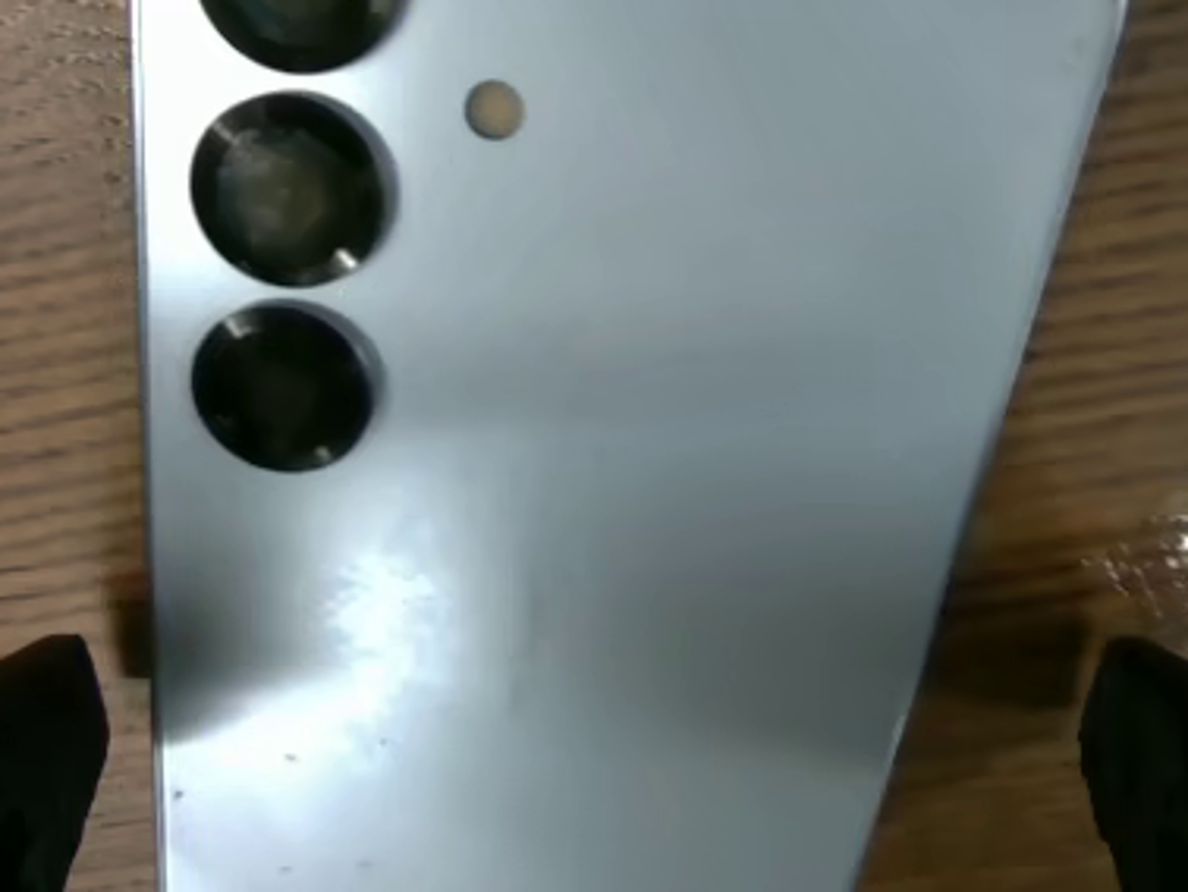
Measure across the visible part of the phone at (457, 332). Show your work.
Physical size: about 7.5 cm
Edges: (143, 332), (1026, 332)
Apparent size = 1026 - 143 = 883 px
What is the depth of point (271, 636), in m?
0.096
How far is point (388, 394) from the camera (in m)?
0.087
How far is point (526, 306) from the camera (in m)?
0.084
